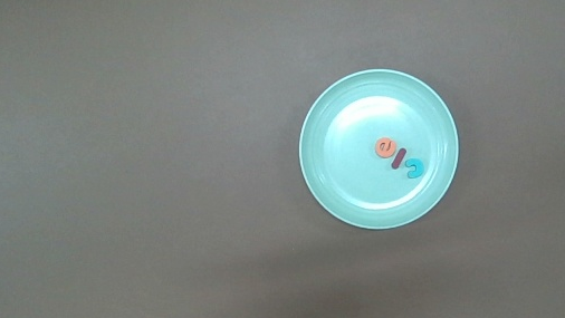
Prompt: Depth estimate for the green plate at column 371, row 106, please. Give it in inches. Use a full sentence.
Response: The distance from the camera to the green plate at column 371, row 106 is 21.5 in.

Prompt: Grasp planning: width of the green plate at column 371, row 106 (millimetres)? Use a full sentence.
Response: The green plate at column 371, row 106 has a width of 197 mm.

